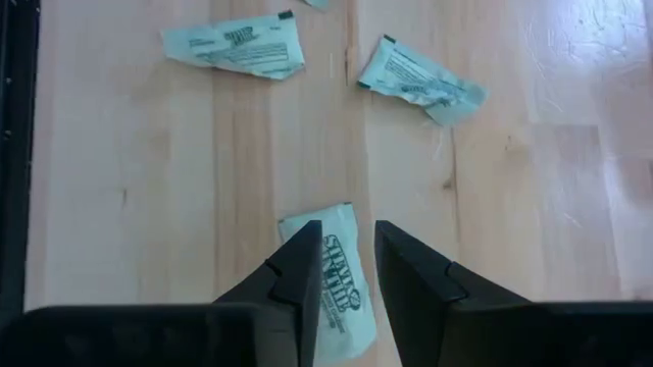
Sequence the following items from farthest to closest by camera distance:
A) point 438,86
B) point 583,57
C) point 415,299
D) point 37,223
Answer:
point 583,57
point 438,86
point 37,223
point 415,299

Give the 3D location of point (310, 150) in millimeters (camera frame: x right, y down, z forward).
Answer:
(-6, -15, 154)

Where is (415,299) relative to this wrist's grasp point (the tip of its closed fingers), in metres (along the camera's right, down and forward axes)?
(0.010, 0.008, -0.033)

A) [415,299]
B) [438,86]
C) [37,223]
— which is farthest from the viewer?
[438,86]

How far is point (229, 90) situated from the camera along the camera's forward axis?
151mm

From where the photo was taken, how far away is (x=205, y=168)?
0.145 m

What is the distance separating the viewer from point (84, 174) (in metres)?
0.137

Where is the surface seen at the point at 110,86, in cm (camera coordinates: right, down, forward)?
(-9.3, -4.2, 14.3)

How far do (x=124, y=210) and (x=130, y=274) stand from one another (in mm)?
27

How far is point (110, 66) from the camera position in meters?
0.144

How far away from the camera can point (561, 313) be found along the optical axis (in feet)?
0.123

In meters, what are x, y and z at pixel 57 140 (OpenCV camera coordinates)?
(-0.111, -0.017, 0.137)

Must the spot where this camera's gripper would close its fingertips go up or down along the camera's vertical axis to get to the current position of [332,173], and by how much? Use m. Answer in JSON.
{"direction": "up", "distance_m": 0.022}

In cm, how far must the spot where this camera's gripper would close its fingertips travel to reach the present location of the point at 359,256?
4.6

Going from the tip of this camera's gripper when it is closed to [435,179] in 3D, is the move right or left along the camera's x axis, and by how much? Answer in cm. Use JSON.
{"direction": "right", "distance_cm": 4.3}

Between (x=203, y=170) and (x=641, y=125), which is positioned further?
(x=641, y=125)

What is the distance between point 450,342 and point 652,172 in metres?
0.202

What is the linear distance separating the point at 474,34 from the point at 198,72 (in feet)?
0.466

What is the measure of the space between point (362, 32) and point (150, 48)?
0.099 m

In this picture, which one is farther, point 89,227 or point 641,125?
point 641,125

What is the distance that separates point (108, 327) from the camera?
0.111ft

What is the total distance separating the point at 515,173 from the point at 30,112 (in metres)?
0.223

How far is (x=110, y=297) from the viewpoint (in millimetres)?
134

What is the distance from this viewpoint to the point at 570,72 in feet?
0.597

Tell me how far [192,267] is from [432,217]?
111mm

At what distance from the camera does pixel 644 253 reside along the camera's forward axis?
0.176 meters
